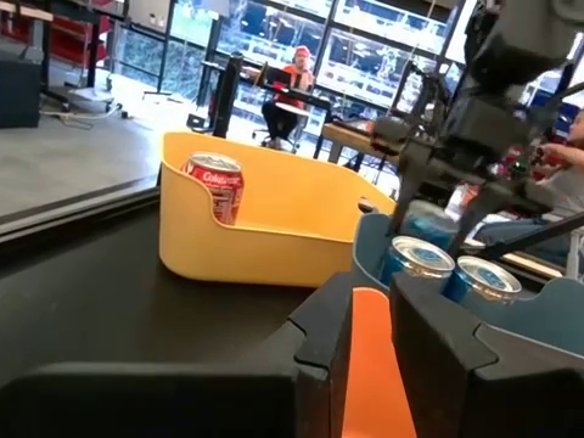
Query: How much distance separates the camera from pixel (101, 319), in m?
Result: 0.346 m.
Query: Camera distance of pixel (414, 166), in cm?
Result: 35.9 cm.
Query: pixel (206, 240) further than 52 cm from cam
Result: No.
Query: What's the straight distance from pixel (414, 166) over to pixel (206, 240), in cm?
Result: 21.7 cm.
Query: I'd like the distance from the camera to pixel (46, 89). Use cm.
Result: 375.5 cm.
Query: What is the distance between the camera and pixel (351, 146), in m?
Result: 1.970 m.
